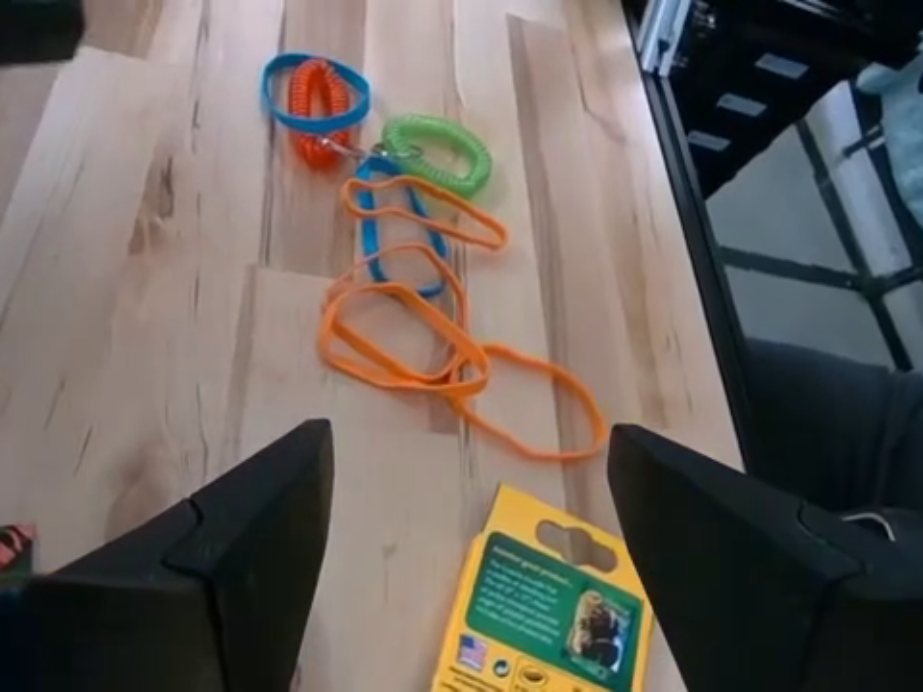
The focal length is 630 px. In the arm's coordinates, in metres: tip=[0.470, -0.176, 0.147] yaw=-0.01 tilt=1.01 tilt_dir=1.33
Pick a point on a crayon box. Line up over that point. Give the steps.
Crayon box: pixel (541, 614)
Going straight down, the gripper lands at: (323, 611)
Gap right in the picture ≈ 0.072 m
Gap up in the picture ≈ 0.003 m
Picture right, in the arm's axes = (cos(yaw), sin(yaw)) = (cos(-0.01), sin(-0.01)) = (1.000, -0.010)
Picture up, in the arm's axes = (-sin(yaw), cos(yaw)) = (0.010, 1.000)
Move = gap right * picture right + gap up * picture up = 0.072 * (1.000, -0.010) + 0.003 * (0.010, 1.000) = (0.072, 0.002) m
Target = tip + move = (0.470, -0.176) + (0.072, 0.002) = (0.542, -0.174) m
Length of the move = sqrt(0.072^2 + 0.002^2) = 0.072 m
Lined up already (within 0.02 m)? 0.072 >= 0.02, so no
